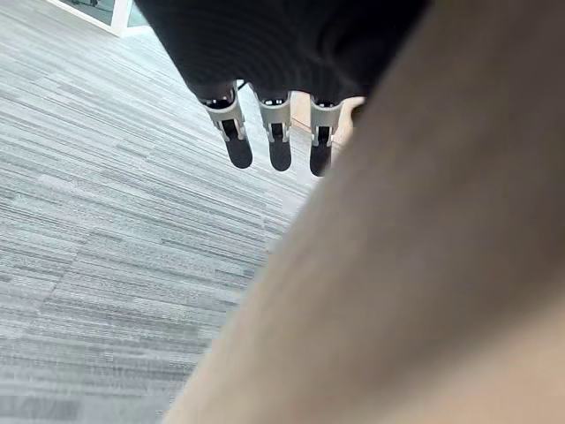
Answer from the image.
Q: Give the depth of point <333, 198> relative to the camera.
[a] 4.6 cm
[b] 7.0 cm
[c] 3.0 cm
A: [b]
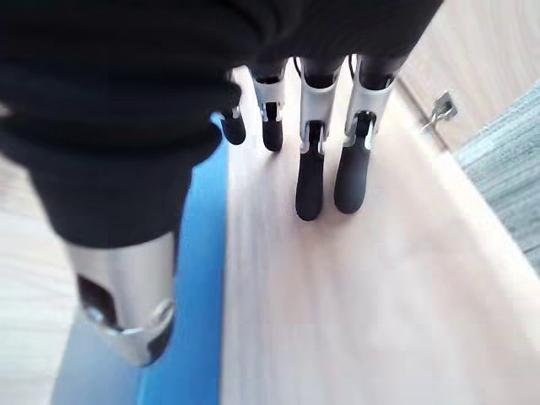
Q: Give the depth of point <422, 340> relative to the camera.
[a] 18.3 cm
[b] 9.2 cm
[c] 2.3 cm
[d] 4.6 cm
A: [b]
